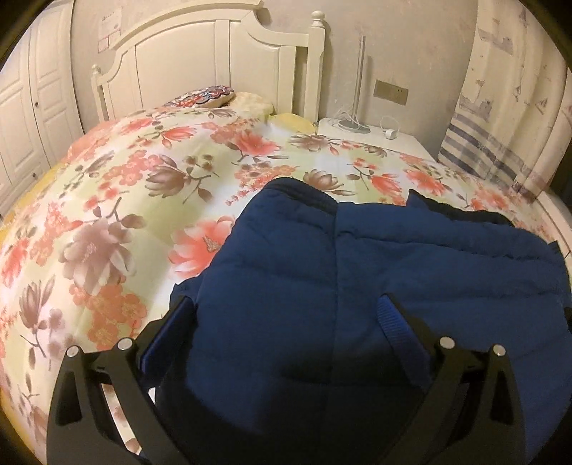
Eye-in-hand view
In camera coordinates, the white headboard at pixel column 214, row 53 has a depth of 75.7 centimetres.
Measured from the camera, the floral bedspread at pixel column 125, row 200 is 18.0 centimetres away.
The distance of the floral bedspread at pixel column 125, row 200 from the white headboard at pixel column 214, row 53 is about 103.9 centimetres.
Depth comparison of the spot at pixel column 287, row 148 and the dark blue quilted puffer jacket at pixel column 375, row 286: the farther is the spot at pixel column 287, row 148.
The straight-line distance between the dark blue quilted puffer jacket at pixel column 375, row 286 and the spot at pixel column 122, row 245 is 20.1 centimetres.
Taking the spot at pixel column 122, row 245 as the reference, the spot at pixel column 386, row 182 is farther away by 13.4 centimetres.
